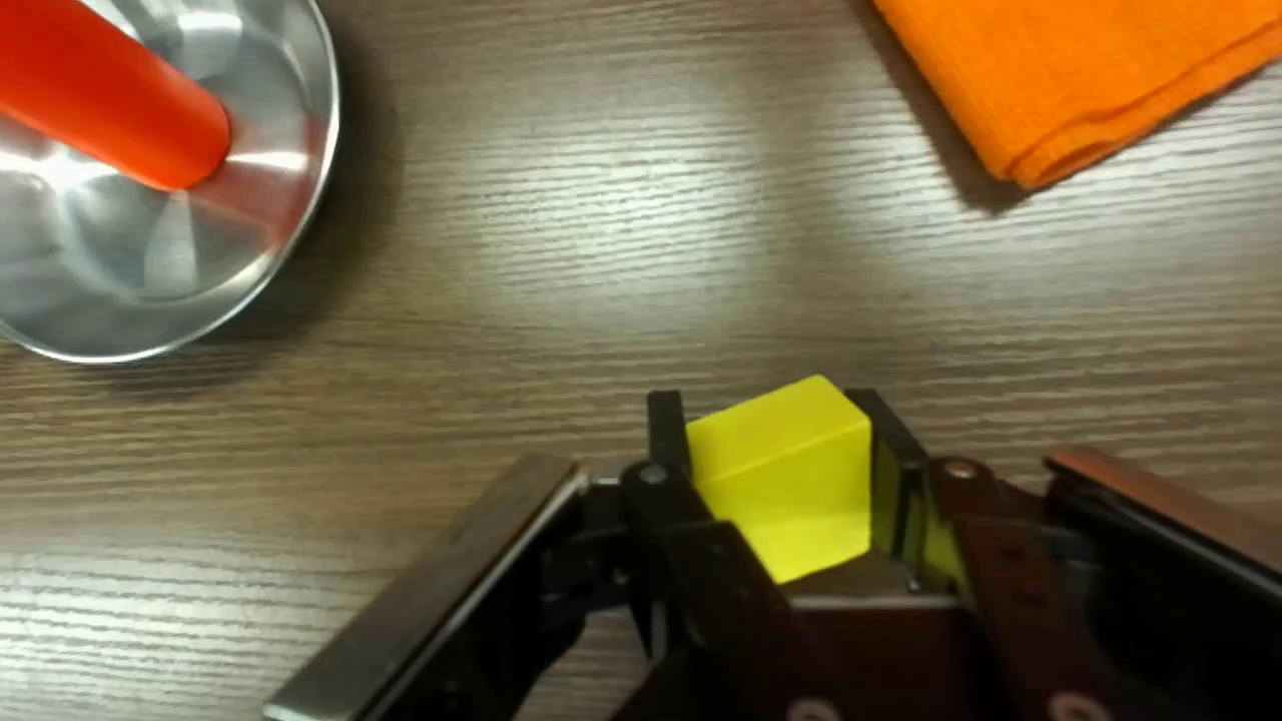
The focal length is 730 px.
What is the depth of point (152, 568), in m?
0.23
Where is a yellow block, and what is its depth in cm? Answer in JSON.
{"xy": [781, 449], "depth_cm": 14.4}
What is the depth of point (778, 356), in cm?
20.0
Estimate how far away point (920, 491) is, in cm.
13.1
